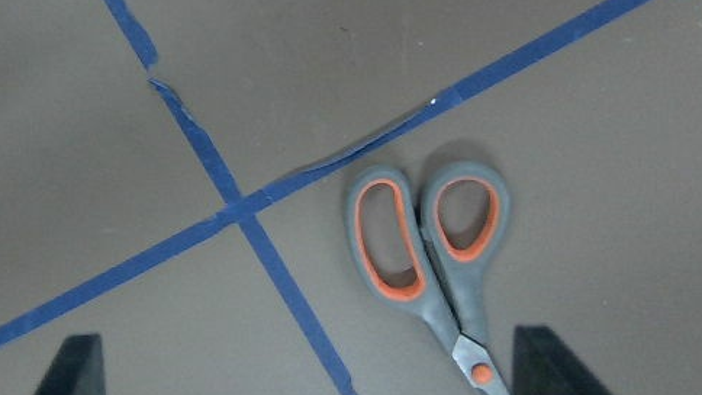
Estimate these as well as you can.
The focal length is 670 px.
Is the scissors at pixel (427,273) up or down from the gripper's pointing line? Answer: down
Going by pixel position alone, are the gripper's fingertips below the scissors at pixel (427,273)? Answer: yes
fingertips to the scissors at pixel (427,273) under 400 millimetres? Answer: yes
